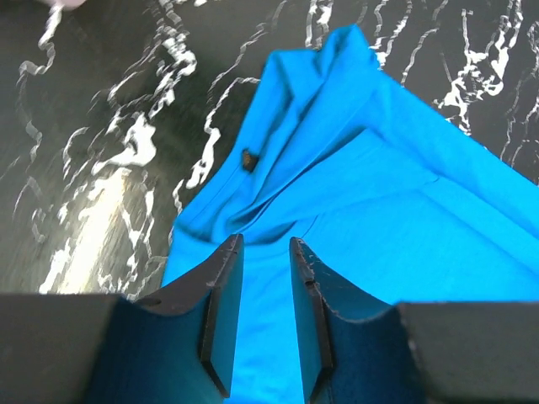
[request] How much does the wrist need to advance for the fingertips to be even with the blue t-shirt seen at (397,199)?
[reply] Approx. 128 mm
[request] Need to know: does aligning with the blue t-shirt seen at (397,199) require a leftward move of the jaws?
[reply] No
